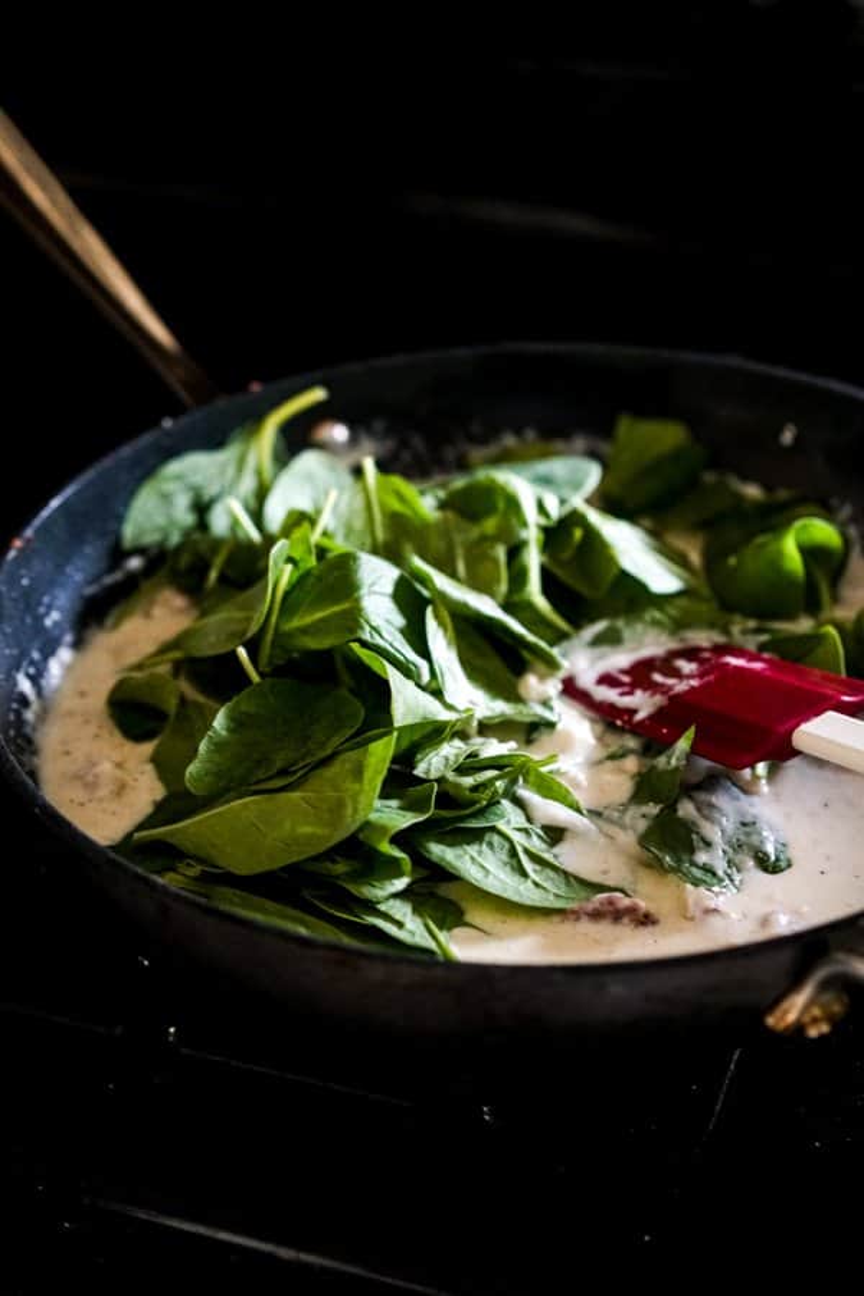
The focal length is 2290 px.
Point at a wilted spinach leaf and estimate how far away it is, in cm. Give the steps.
Position in the image: (713, 838)
Opposite edges: (644, 831), (786, 847)
Size in the image = sqrt((786 - 644)**2 + (847 - 831)**2) = 143 px
True size ~ 4.0 cm
Distance from the camera = focal length * true size / size in the image = 2290 * 4.0 / 143 = 64.1 cm
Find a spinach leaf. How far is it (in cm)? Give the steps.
Position in the image: (284, 815)
Opposite edges: (137, 841), (385, 772)
Size in the image = sqrt((385 - 137)**2 + (841 - 772)**2) = 257 px
True size ~ 6.9 cm
Distance from the camera = focal length * true size / size in the image = 2290 * 6.9 / 257 = 61.5 cm
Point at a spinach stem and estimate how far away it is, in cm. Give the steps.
Position in the image: (272, 617)
Opposite edges: (259, 670), (287, 563)
Size in the image = sqrt((287 - 259)**2 + (670 - 563)**2) = 111 px
True size ~ 3.2 cm
Distance from the camera = focal length * true size / size in the image = 2290 * 3.2 / 111 = 66.0 cm
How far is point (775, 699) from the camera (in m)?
0.66
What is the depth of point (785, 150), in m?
0.86
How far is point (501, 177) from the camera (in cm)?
91.1
